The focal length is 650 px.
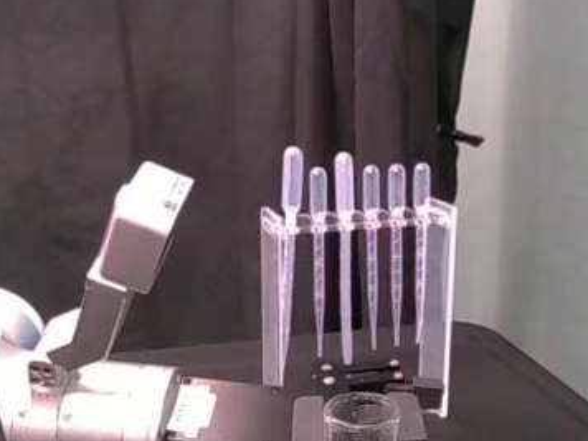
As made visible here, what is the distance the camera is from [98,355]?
12.63 inches

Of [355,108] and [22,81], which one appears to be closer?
[355,108]

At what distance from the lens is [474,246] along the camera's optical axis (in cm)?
140.9

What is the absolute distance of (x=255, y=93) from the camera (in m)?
1.126

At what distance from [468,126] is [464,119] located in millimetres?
23

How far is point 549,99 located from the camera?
3.583 feet

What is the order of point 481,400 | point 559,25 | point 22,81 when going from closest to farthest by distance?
1. point 481,400
2. point 559,25
3. point 22,81

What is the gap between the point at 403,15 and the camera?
85.3 cm

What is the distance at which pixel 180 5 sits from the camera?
3.666 feet

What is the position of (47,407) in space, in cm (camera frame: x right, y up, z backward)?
(-12.4, -9.4, -33.6)

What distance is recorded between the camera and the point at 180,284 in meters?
1.239

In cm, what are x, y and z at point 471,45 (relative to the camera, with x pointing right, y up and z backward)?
(37.6, 37.1, -134.6)

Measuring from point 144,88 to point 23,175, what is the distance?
0.271m

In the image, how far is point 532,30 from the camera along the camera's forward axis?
111.9 centimetres

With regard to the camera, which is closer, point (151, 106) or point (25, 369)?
point (25, 369)

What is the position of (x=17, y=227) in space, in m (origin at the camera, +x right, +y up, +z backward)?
(-0.504, -0.011, -1.204)

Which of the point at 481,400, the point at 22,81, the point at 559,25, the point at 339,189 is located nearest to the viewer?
the point at 339,189

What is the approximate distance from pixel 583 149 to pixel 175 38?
0.707 meters

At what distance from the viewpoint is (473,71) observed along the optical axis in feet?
4.420

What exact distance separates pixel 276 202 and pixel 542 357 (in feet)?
1.845

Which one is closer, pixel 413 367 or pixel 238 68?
pixel 413 367

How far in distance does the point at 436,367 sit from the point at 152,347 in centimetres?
80.0

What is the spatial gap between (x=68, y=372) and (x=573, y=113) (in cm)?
92.6
